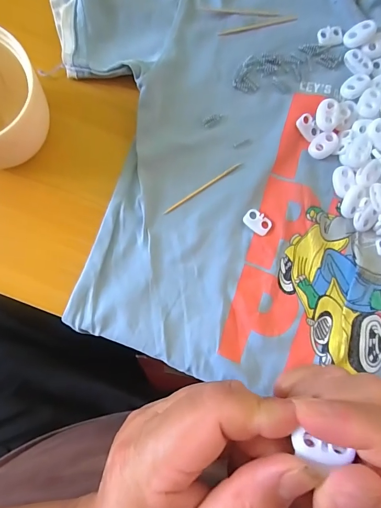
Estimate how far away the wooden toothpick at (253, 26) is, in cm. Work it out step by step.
Edges: (218, 34), (297, 17)
Physical size ≈ 5.7 cm
Size in the image = √((297 - 218)² + (34 - 17)²) = 81 px
Focal length ≈ 340 px
Distance from the camera = focal length × physical size / size in the image = 340 × 5.7 / 81 = 23.9 cm
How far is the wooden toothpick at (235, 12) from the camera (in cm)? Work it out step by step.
Edges: (200, 9), (281, 15)
Physical size ≈ 5.7 cm
Size in the image = √((281 - 200)² + (15 - 9)²) = 81 px
Distance from the camera = focal length × physical size / size in the image = 340 × 5.7 / 81 = 23.9 cm
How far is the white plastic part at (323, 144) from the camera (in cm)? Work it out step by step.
Edges: (308, 145), (339, 145)
Physical size ≈ 2.1 cm
Size in the image = 339 - 308 = 31 px
Distance from the camera = focal length × physical size / size in the image = 340 × 2.1 / 31 = 23.0 cm
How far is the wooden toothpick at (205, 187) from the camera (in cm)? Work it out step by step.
Edges: (164, 214), (241, 163)
Physical size ≈ 6.0 cm
Size in the image = √((241 - 164)² + (214 - 163)²) = 92 px
Distance from the camera = focal length × physical size / size in the image = 340 × 6.0 / 92 = 22.2 cm
